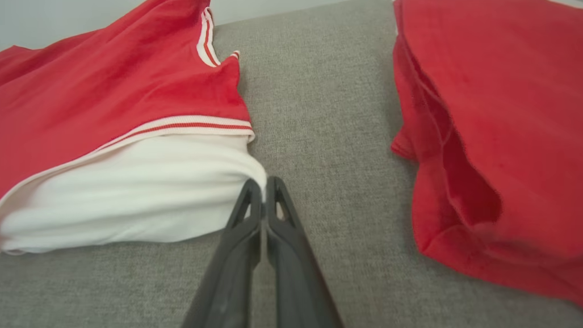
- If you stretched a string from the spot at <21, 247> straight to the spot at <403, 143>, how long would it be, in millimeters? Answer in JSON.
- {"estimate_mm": 199}
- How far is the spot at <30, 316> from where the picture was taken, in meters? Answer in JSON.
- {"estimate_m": 0.117}
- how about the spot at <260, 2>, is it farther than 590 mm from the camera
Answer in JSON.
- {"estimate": false}
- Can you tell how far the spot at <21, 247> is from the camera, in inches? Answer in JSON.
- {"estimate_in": 5.1}
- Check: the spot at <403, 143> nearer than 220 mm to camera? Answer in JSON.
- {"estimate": true}
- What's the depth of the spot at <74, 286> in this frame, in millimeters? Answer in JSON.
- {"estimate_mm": 124}
